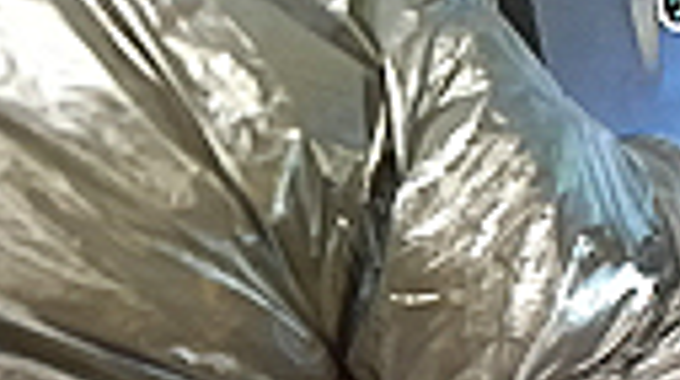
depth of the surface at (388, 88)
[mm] 125 millimetres
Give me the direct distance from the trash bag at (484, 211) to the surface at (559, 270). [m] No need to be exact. 0.02 metres
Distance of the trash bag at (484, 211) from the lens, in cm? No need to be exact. 12 centimetres
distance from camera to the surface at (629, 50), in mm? 537 millimetres
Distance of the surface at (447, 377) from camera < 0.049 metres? No
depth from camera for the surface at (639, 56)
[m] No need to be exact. 0.54 metres
